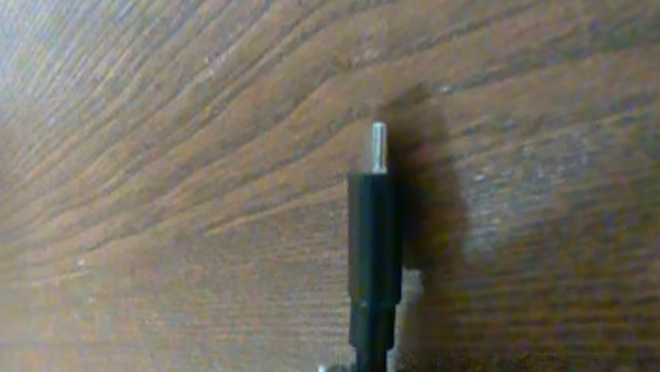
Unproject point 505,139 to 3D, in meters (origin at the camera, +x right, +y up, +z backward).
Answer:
(0.022, 0.006, -0.076)

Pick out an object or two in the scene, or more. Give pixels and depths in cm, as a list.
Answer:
- charger [374,245]: 8.8 cm

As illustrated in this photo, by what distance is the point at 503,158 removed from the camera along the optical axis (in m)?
0.08

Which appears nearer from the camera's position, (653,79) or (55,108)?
(653,79)

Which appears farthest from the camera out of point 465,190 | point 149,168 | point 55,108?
point 55,108

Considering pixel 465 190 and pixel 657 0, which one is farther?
pixel 465 190

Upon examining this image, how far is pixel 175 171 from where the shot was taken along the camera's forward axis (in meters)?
0.15

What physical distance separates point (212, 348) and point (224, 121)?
0.06 meters

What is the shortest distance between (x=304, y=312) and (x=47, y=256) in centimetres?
17.2

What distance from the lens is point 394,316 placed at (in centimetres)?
9.1

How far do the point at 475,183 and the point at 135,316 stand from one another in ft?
0.46

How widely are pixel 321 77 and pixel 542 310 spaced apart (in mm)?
51

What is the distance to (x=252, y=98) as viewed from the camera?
11.9 cm

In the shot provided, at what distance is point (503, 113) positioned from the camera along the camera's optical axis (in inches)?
2.98

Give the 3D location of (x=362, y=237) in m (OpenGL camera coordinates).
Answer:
(0.005, -0.007, -0.089)

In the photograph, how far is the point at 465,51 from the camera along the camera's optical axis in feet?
0.26

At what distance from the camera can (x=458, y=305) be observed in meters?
0.09

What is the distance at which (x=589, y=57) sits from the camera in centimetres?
6.5
